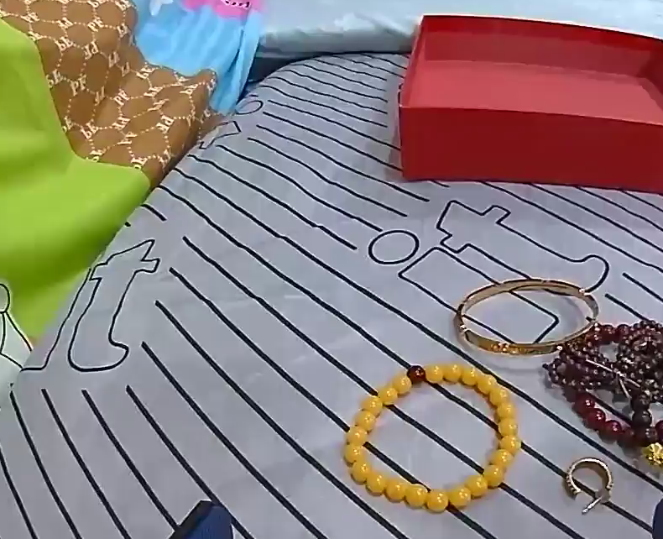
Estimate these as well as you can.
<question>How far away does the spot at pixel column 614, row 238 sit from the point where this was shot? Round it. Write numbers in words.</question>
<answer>twenty-five centimetres</answer>
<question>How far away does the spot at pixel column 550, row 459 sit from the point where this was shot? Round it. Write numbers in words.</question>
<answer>seventeen centimetres</answer>
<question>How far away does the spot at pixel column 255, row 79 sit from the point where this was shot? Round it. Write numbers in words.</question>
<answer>fifty-five centimetres</answer>
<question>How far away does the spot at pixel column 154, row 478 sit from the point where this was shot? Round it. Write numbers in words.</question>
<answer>eighteen centimetres</answer>
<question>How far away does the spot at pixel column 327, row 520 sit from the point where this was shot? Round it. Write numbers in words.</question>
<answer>sixteen centimetres</answer>
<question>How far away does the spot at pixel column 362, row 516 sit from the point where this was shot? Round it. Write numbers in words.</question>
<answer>sixteen centimetres</answer>
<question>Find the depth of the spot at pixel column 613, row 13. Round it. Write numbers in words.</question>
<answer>fifty-two centimetres</answer>
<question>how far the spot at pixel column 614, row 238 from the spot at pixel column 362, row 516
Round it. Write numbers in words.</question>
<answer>twenty centimetres</answer>
